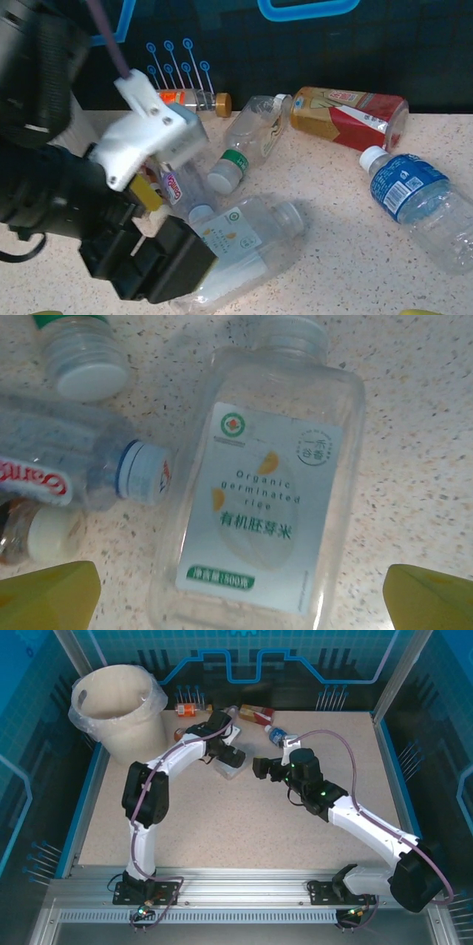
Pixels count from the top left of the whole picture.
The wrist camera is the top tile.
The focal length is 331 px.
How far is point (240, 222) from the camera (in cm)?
35.6
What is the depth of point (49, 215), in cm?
20.1
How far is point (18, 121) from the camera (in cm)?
17.0
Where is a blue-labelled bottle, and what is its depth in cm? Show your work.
Position in the image: (426, 202)
Opposite edges: (409, 230), (450, 180)
Size in pixels = √((450 - 409)² + (230 - 180)²) = 65 px
Real size ≈ 5.9 cm
Distance = focal length × real size / size in pixels = 331 × 5.9 / 65 = 30.0 cm
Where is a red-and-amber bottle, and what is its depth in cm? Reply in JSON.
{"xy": [349, 109], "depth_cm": 41.0}
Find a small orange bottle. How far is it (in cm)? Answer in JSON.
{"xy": [193, 99], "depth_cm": 56.6}
